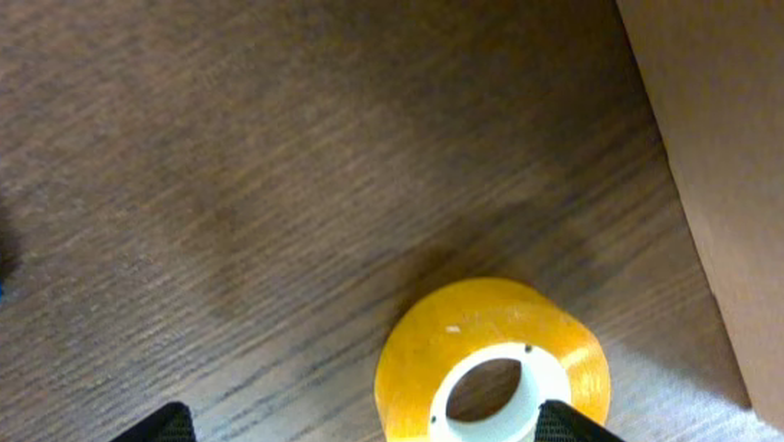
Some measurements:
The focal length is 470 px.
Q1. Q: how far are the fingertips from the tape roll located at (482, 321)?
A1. 0.033 m

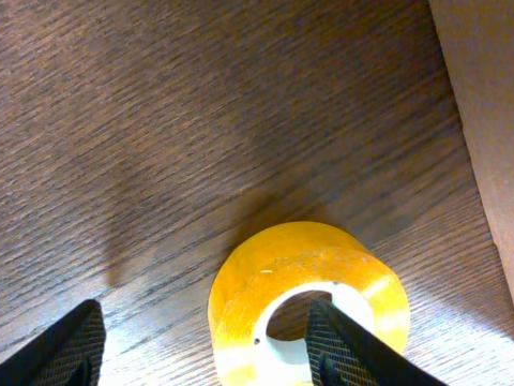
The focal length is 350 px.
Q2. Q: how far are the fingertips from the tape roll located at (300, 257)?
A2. 0.031 m

